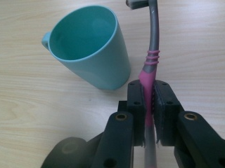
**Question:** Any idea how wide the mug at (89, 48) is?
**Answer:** 7.4 centimetres.

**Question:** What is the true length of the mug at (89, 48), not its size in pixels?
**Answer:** 12.2 centimetres.

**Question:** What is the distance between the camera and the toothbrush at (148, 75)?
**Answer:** 9.5 centimetres.

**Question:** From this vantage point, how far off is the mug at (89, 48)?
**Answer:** 24.2 centimetres.

